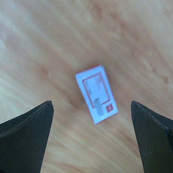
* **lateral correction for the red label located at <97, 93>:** 0.01 meters to the right.
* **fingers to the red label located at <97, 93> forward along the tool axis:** 0.04 meters.
